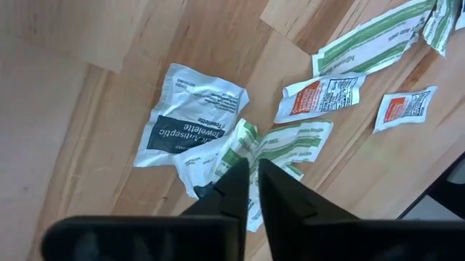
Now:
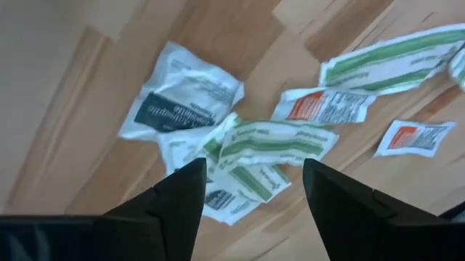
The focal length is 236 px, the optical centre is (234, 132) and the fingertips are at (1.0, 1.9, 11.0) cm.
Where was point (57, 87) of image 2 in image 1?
[67, 128]
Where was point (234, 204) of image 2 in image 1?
[254, 210]
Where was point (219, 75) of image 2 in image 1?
[221, 86]
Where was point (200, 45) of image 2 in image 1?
[199, 61]
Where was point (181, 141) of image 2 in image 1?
[195, 158]
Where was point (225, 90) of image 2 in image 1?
[230, 99]
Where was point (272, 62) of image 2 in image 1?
[267, 64]
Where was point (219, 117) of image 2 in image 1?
[228, 127]
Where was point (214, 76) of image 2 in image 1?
[217, 88]
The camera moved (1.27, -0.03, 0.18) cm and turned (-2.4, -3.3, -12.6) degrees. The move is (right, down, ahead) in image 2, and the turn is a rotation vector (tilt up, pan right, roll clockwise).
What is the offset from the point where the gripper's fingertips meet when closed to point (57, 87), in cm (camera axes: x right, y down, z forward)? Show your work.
In image 1: (67, 128)
Lens distortion: small
With the camera's turn undone = (67, 128) rotated by (2.4, 3.3, 12.6) degrees = (92, 85)
Disparity in x = 92 - 57 = 35 px
Pixels from centre = 92 - 234 = -142 px
Depth = (focal length × move right - pixels from centre × move ahead) / disparity = (236 × 1.27 - (-142) × 0.18) / 35 = (299.72 - (-25.56)) / 35 = 325.28 / 35 = 9.3 cm
Right of the camera = (x - centre x) × depth / focal length = (57 - 234) × 9.3 / 236 = -7.0 cm
Down from the camera = (y - centre y) × depth / focal length = (87 - 132) × 9.3 / 236 = -1.8 cm
Offset = (right, down, depth) - fingertips = (-7.0, -1.8, 9.3) - (1.0, 1.9, 11.0) = (-8.0, -3.7, -1.7) cm
If I closed now, would that point be between the fingertips? no
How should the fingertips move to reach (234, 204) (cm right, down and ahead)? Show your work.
In image 1: (254, 210)
Lens distortion: small
With the camera's turn undone = (254, 210) rotated by (2.4, 3.3, 12.6) degrees = (251, 203)
Disparity in x = 251 - 234 = 17 px
Pixels from centre = 251 - 234 = 17 px
Depth = (focal length × move right - pixels from centre × move ahead) / disparity = (236 × 1.27 - 17 × 0.18) / 17 = (299.72 - 3.06) / 17 = 296.66 / 17 = 17.5 cm
Right of the camera = (x - centre x) × depth / focal length = (234 - 234) × 17.5 / 236 = 0.0 cm
Down from the camera = (y - centre y) × depth / focal length = (204 - 132) × 17.5 / 236 = 5.3 cm
Offset = (right, down, depth) - fingertips = (0.0, 5.3, 17.5) - (1.0, 1.9, 11.0) = (-1.0, 3.4, 6.5) cm
If I closed now, would that point be between the fingertips? no
